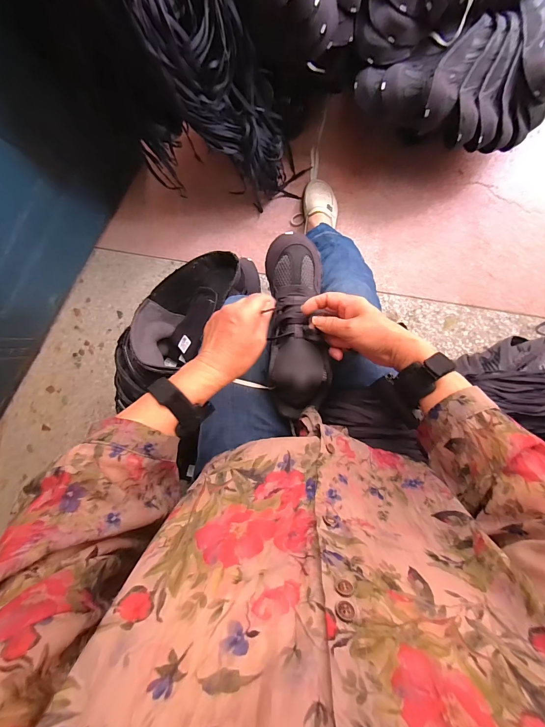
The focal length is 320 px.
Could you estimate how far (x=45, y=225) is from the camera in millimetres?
751

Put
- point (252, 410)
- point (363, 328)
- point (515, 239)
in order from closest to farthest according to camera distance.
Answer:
1. point (363, 328)
2. point (252, 410)
3. point (515, 239)

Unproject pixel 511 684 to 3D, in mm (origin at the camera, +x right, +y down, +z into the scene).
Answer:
(116, 155, 154)

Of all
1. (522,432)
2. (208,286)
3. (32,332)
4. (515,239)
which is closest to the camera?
(522,432)

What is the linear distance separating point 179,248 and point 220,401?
63.9 centimetres

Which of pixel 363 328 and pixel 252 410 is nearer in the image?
pixel 363 328

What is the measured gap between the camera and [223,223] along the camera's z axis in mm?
888

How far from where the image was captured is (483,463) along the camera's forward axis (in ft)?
0.904

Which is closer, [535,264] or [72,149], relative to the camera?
[72,149]

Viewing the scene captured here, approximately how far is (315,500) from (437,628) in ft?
0.413

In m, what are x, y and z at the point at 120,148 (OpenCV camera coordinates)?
(-0.384, -0.543, 0.804)

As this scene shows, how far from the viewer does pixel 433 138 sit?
76.4 cm

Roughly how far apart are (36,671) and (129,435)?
154 mm

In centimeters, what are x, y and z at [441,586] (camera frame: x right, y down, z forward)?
(10.8, 14.2, 20.3)

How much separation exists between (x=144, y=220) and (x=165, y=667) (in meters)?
0.978

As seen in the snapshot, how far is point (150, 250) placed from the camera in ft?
3.025

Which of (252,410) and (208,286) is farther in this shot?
(208,286)

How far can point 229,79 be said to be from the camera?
1.780 feet

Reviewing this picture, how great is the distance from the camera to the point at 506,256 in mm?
801

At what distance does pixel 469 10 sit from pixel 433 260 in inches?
17.50

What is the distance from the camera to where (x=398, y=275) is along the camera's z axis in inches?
32.63

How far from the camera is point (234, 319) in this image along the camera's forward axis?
341mm

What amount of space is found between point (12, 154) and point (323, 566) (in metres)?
0.855
